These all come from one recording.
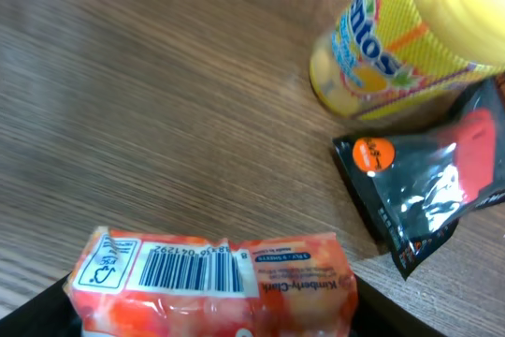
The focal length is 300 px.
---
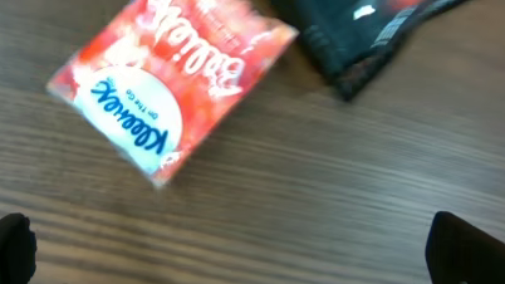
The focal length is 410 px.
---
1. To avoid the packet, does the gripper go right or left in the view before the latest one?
right
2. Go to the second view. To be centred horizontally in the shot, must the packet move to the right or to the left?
right
